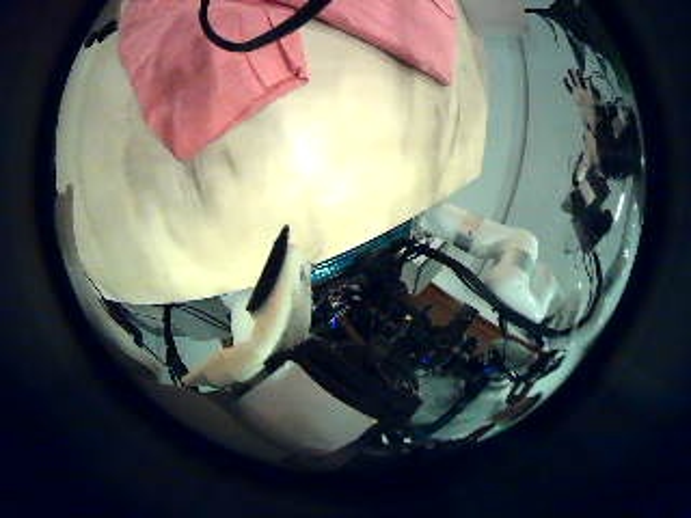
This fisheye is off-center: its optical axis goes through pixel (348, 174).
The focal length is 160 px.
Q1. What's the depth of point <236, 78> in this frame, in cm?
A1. 11.1 centimeters

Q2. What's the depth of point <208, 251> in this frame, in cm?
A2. 13.7 centimeters

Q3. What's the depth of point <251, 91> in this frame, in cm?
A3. 12.2 centimeters

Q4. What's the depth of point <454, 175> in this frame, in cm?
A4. 40.1 centimeters

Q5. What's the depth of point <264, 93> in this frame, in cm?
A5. 13.0 centimeters

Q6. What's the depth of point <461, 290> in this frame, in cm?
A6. 104.0 centimeters

